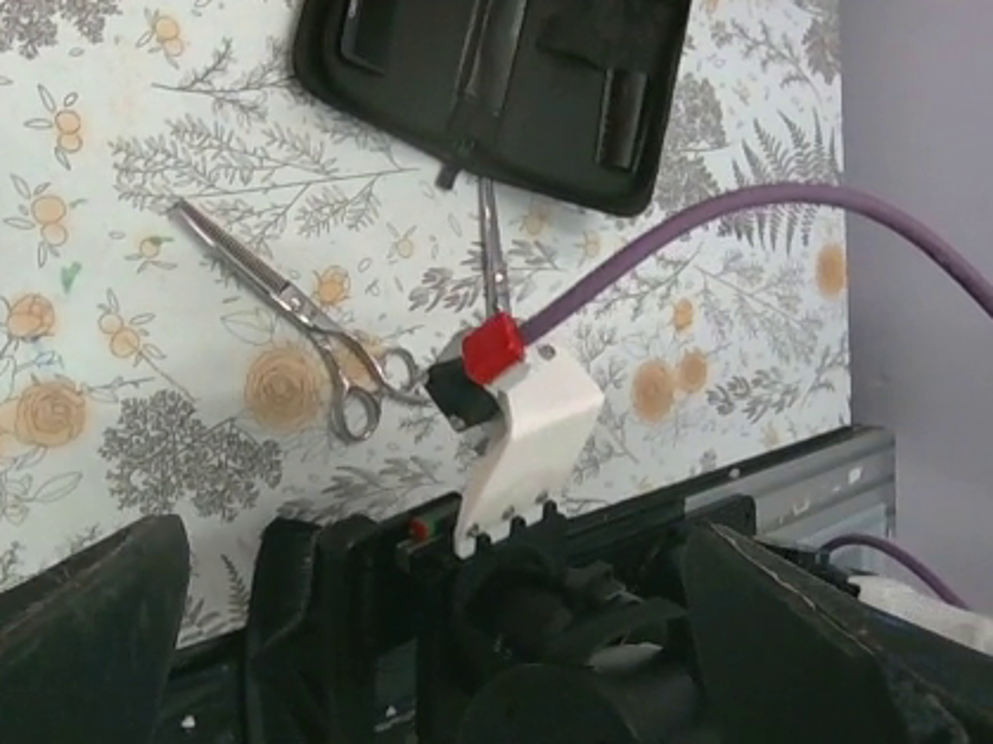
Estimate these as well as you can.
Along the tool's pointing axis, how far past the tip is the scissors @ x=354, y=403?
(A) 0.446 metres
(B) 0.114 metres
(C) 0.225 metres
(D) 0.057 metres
C
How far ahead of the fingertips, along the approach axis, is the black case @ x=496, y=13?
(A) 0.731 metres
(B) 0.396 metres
B
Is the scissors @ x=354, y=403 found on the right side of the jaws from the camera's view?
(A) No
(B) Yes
A
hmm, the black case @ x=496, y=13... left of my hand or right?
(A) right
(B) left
A
